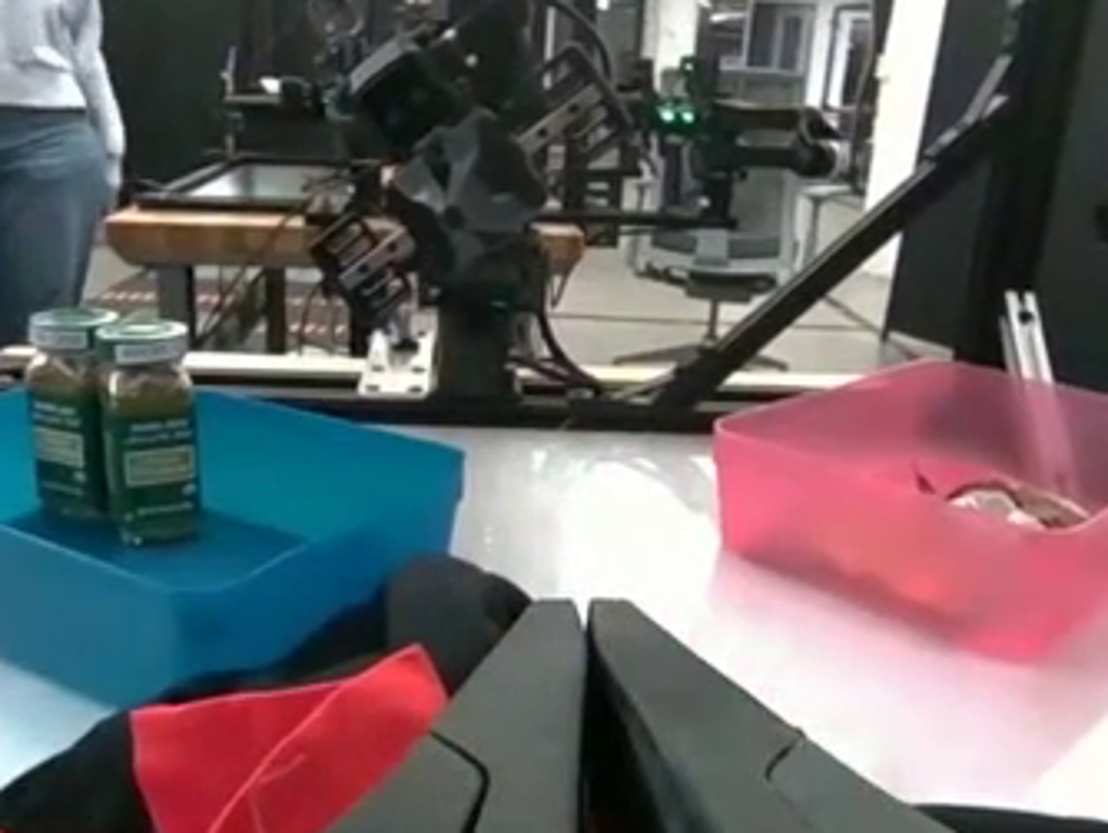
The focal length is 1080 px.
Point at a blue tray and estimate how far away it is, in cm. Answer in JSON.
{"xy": [333, 496], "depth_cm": 55.7}
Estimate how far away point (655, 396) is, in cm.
76.4
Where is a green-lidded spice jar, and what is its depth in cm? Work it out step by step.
Position in the image: (147, 396)
Edges: (143, 325), (157, 543)
Apparent size = sqrt((157 - 143)^2 + (543 - 325)^2) = 218 px
Actual size ≈ 11.4 cm
Depth = focal length * actual size / apparent size = 1080 * 11.4 / 218 = 56.5 cm
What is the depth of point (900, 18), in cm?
390.7
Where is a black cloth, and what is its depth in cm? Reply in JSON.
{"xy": [442, 608], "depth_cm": 35.1}
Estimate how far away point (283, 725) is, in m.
0.305
